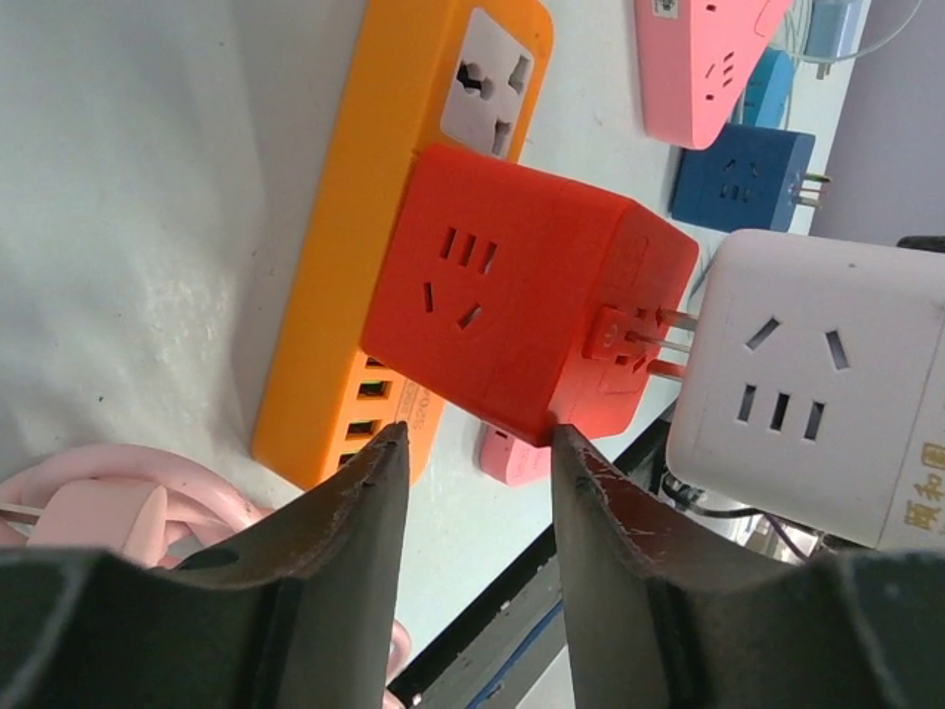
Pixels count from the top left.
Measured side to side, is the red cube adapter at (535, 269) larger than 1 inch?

yes

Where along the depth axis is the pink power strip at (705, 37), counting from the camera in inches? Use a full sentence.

The pink power strip at (705, 37) lies at roughly 11 inches from the camera.

